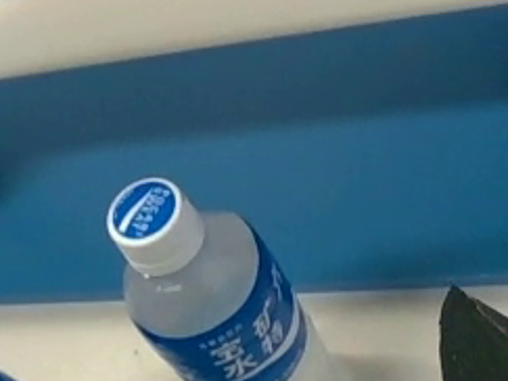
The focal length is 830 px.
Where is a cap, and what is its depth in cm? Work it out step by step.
Position in the image: (155, 225)
Edges: (122, 190), (186, 262)
Apparent span = √((186 - 122)² + (262 - 190)²) = 96 px
True span ≈ 3.5 cm
Distance = focal length · true span / apparent span = 830 · 3.5 / 96 = 30.3 cm
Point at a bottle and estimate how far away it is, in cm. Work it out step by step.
Position in the image: (210, 300)
Edges: (165, 359), (288, 279)
Apparent span = √((288 - 165)² + (359 - 279)²) = 147 px
True span ≈ 5.9 cm
Distance = focal length · true span / apparent span = 830 · 5.9 / 147 = 33.3 cm
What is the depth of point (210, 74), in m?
0.600
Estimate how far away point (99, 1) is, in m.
0.700
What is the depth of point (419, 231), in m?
0.476
